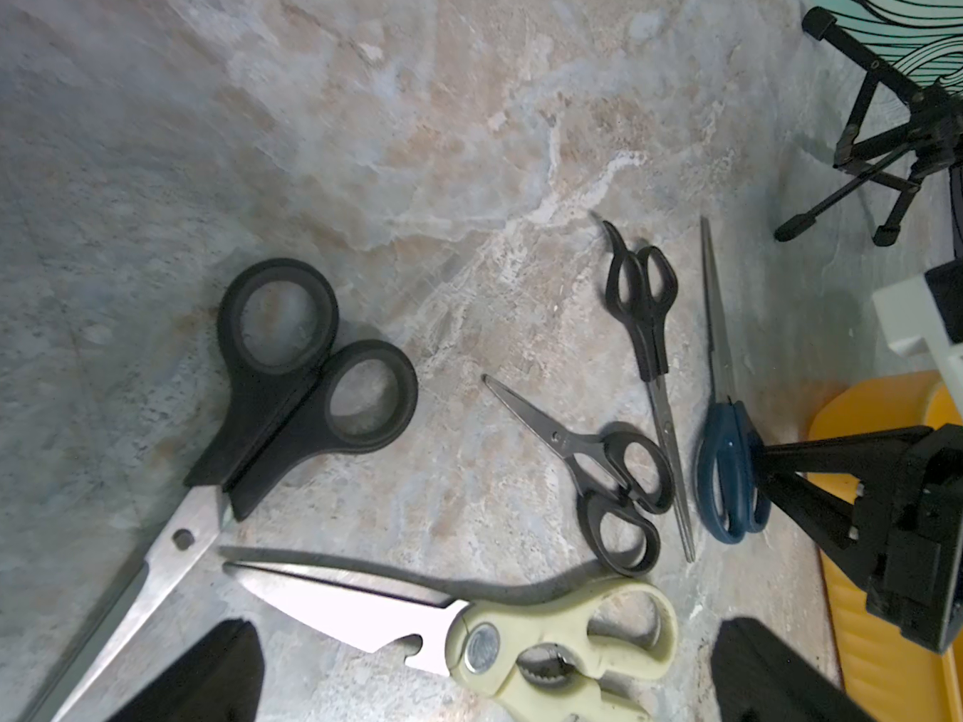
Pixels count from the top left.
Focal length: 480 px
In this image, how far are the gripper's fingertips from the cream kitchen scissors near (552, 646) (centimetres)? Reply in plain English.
11.4 cm away.
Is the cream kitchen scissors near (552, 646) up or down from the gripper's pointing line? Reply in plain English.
The gripper should go down.
